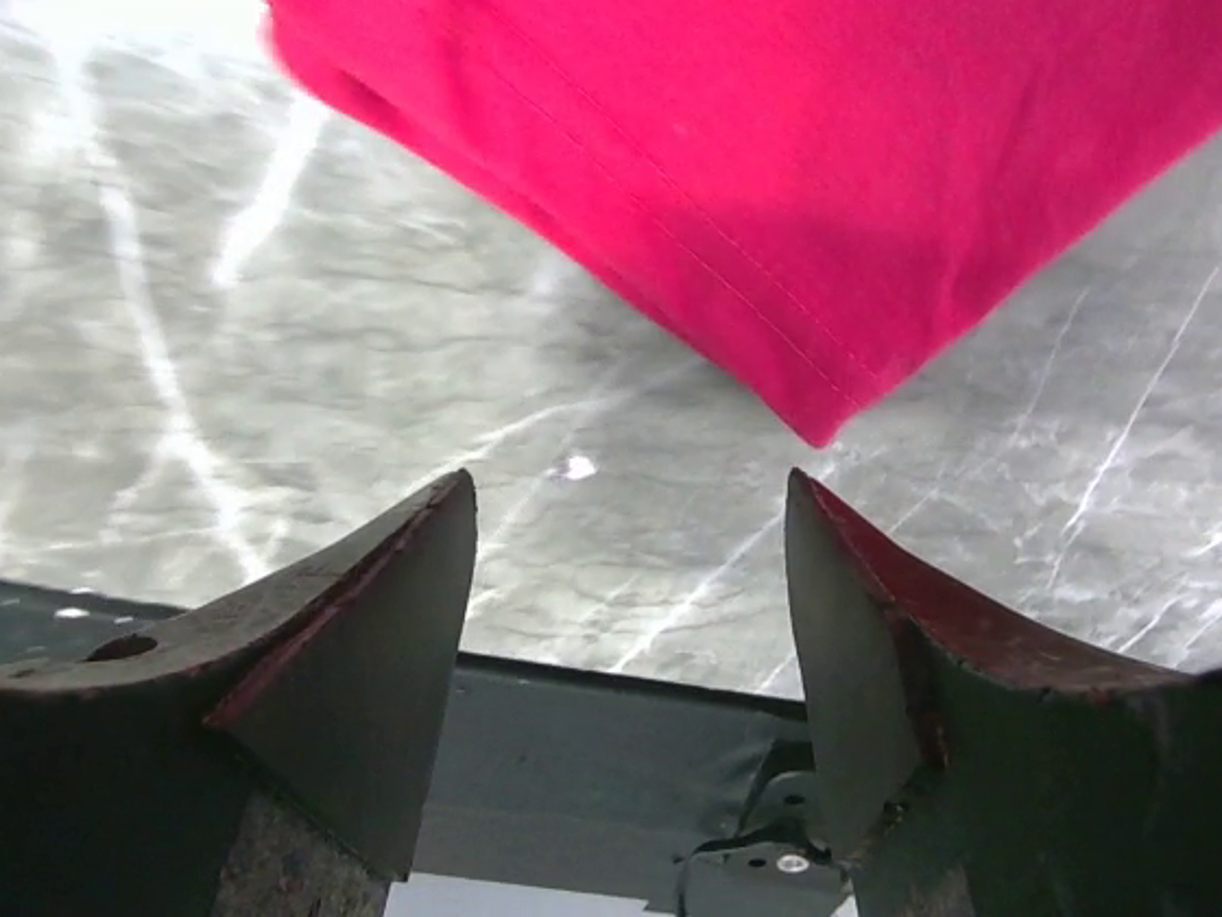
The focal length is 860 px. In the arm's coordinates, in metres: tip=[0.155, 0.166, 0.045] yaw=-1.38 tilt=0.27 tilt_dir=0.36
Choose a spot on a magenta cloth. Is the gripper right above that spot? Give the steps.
Magenta cloth: at (810, 108)
Where the gripper would land: (641, 381)
Error right in the image ≈ 0.029 m
Error up in the image ≈ 0.057 m
Image right, in the arm's axes = (cos(yaw), sin(yaw)) = (cos(-1.38), sin(-1.38)) = (0.190, -0.982)
Image up, in the arm's axes = (-sin(yaw), cos(yaw)) = (0.982, 0.190)
Move = error right × image right + error up × image up = 0.029 × (0.190, -0.982) + 0.057 × (0.982, 0.190) = (0.061, -0.018) m
Target = tip + move = (0.155, 0.166) + (0.061, -0.018) = (0.216, 0.148) m
Length of the move = √(0.061² + (-0.018)²) = 0.064 m
Lined up (within 0.02 m)? 0.064 ≥ 0.02, so no
